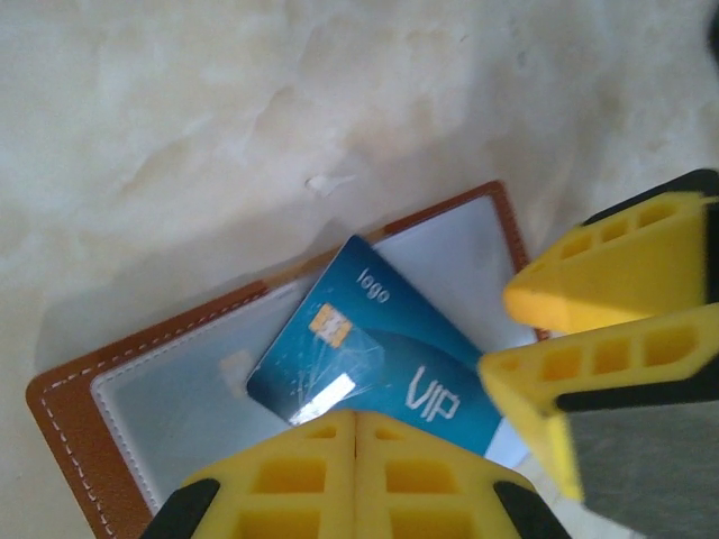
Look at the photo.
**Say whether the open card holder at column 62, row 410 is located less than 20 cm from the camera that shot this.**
yes

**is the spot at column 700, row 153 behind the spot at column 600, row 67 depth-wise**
yes

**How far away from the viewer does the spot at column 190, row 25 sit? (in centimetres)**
11.8 cm

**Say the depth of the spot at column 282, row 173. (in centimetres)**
12.9 cm

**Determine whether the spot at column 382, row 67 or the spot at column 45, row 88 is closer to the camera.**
the spot at column 45, row 88

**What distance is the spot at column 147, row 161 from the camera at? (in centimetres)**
11.1 cm

